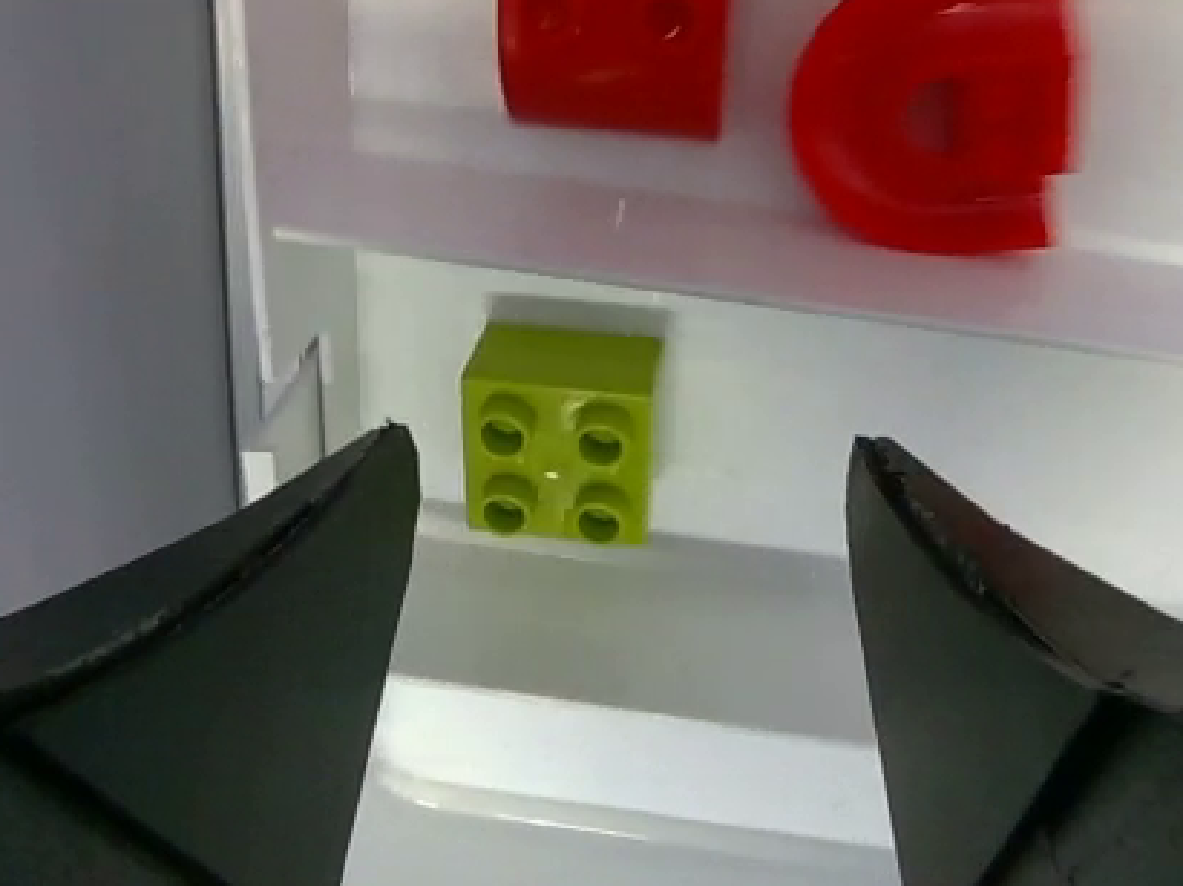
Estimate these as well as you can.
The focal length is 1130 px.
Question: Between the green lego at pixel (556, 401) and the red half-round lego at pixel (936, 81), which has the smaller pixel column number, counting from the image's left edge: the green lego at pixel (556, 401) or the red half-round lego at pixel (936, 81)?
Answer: the green lego

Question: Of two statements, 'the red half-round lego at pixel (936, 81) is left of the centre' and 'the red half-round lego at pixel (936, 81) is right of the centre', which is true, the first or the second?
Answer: the second

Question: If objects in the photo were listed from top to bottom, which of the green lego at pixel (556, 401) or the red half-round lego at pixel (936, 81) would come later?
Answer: the green lego

